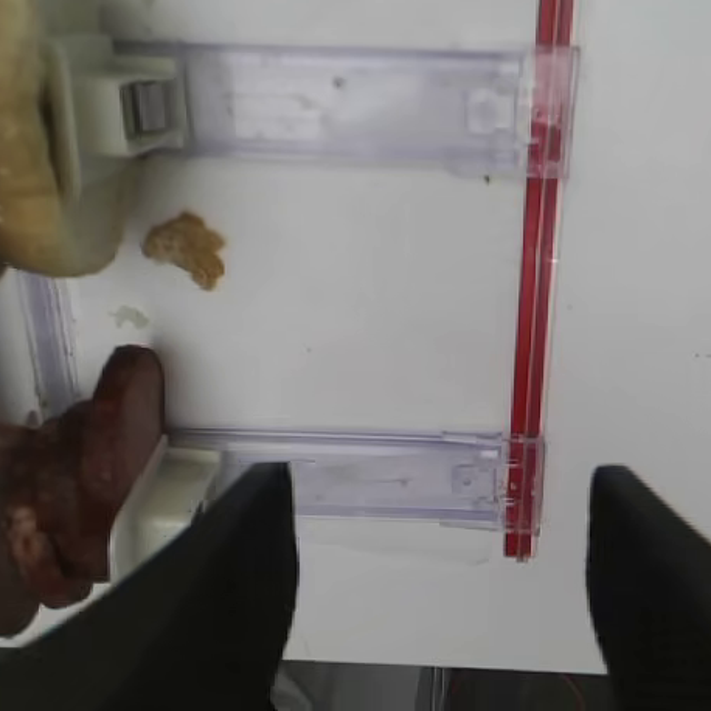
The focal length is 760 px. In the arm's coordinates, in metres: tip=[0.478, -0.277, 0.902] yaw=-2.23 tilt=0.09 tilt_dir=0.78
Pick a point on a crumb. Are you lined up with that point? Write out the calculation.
Crumb: at (187, 249)
Spot straight below the gripper: (478, 266)
Gap right in the image ≈ -0.094 m
Gap up in the image ≈ 0.004 m
Image right, in the arm's axes = (cos(yaw), sin(yaw)) = (cos(-2.23), sin(-2.23)) = (-0.612, -0.790)
Image up, in the arm's axes = (-sin(yaw), cos(yaw)) = (0.790, -0.612)
Move = gap right × image right + gap up × image up = -0.094 × (-0.612, -0.790) + 0.004 × (0.790, -0.612) = (0.061, 0.072) m
Target = tip + move = (0.478, -0.277) + (0.061, 0.072) = (0.539, -0.205) m
Length of the move = √(0.061² + 0.072²) = 0.094 m
Lined up (within 0.02 m)? 0.094 ≥ 0.02, so no
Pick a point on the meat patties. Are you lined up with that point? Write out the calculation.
Meat patties: at (42, 486)
Spot straight below the gripper: (478, 266)
Gap right in the image ≈ -0.123 m
Gap up in the image ≈ -0.054 m
Image right, in the arm's axes = (cos(yaw), sin(yaw)) = (cos(-2.23), sin(-2.23)) = (-0.612, -0.790)
Image up, in the arm's axes = (-sin(yaw), cos(yaw)) = (0.790, -0.612)
Move = gap right × image right + gap up × image up = -0.123 × (-0.612, -0.790) + (-0.054) × (0.790, -0.612) = (0.033, 0.130) m
Target = tip + move = (0.478, -0.277) + (0.033, 0.130) = (0.511, -0.147) m
Length of the move = √(0.033² + 0.130²) = 0.134 m
Lined up (within 0.02 m)? 0.134 ≥ 0.02, so no
